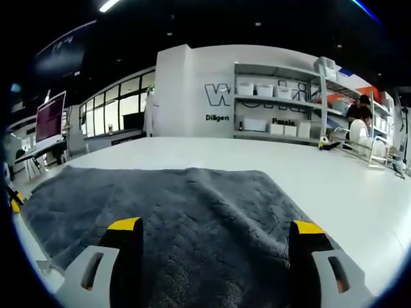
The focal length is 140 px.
closer to viewer pixel (120,91) vs the towel at (179,205)	The towel at (179,205)
estimated depth of pixel (164,272)	3.5 inches
dist pixel (164,272) to the towel at (179,205)	4.6 inches
pixel (265,194) observed depth	9.1 inches
distance camera to pixel (187,97)	97.7 inches
pixel (314,77) ↔ pixel (120,91) distance	214.0 inches
